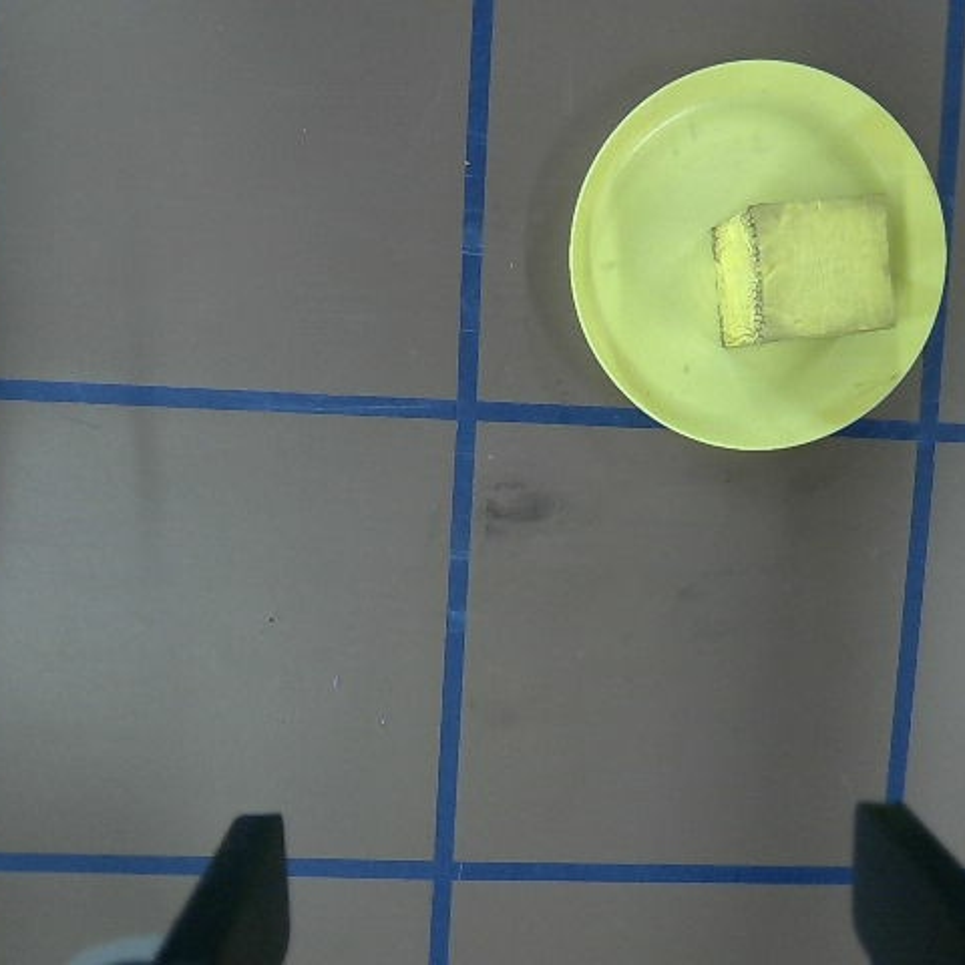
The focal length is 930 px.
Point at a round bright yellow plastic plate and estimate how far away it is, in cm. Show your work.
Pixel: (750, 131)
Endpoints: (622, 389), (892, 119)
Span in pixels = sqrt((892 - 622)**2 + (389 - 119)**2) = 382 px
Actual span ~ 18.3 cm
Depth = focal length * actual span / span in pixels = 930 * 18.3 / 382 = 44.6 cm
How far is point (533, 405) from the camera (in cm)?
46.5
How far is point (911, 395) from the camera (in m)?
0.476
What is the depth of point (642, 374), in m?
0.461
